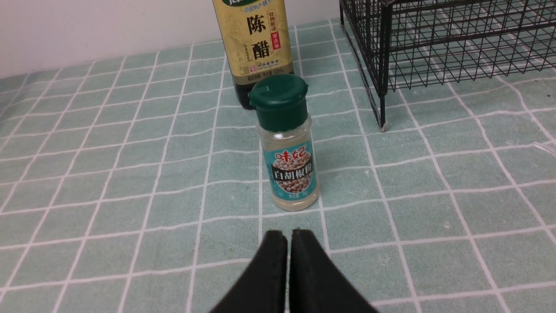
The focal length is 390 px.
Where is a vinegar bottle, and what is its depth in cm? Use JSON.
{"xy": [256, 39], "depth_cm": 36.9}
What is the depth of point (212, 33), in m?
0.556
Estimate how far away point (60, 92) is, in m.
0.509
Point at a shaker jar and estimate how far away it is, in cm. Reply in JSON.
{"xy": [289, 144], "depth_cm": 26.6}
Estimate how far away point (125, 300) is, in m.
0.269
